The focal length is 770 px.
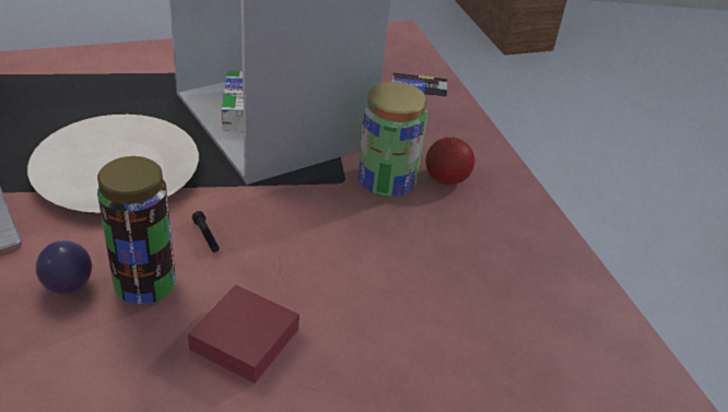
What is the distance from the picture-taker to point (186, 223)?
90.6 cm

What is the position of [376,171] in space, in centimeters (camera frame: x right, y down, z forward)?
(1.5, -4.3, 95.1)

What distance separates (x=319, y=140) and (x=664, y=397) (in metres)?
0.500

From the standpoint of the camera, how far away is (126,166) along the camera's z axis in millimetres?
734

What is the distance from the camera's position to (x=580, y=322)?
83.7 centimetres

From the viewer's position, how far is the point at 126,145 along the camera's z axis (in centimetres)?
100.9

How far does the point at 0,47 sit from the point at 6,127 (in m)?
0.478

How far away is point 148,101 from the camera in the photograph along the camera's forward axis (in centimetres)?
110.5

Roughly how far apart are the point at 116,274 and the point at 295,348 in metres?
0.198

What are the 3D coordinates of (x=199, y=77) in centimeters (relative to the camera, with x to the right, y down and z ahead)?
(-24.2, -19.0, 112.1)

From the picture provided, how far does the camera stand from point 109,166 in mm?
732

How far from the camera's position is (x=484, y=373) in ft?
2.533

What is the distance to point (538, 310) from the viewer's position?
0.846 meters

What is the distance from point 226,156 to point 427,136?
28.6 cm

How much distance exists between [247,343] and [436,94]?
57.9 centimetres

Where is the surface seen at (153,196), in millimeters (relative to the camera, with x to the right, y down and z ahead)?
(-200, -9, 722)

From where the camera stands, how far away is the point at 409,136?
0.918m

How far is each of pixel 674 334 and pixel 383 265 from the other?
58.69 inches
